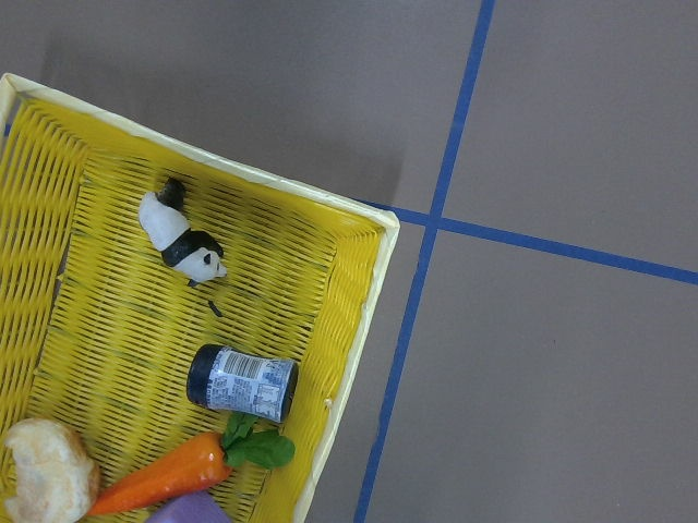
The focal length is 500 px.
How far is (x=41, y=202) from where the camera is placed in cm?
38.7

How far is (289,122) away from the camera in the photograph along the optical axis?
1.334 ft

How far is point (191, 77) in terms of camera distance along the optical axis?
40.2cm

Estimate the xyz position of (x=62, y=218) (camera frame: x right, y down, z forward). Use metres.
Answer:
(-0.232, -0.034, 0.406)

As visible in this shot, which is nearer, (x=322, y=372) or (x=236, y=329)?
(x=322, y=372)

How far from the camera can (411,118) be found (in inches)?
15.95

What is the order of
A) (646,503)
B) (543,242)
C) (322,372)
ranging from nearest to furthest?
(322,372)
(543,242)
(646,503)

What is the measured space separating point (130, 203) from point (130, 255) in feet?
0.14

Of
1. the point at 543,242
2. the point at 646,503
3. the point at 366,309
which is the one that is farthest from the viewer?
the point at 646,503

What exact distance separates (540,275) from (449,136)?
0.455ft

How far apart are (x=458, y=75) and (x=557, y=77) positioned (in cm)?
7.9

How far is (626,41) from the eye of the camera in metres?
0.39

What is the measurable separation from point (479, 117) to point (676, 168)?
0.17m

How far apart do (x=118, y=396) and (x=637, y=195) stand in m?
0.47

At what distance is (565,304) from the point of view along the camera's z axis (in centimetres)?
42.7

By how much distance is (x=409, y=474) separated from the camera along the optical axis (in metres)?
0.45

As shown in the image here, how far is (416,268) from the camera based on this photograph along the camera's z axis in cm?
42.3

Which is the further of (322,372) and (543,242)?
(543,242)

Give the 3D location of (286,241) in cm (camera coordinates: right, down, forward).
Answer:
(-5.2, -1.5, 41.4)

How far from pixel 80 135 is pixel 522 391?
16.45 inches

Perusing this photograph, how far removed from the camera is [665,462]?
0.45 metres

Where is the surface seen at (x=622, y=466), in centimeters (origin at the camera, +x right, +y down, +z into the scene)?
(24.4, 18.5, 44.8)
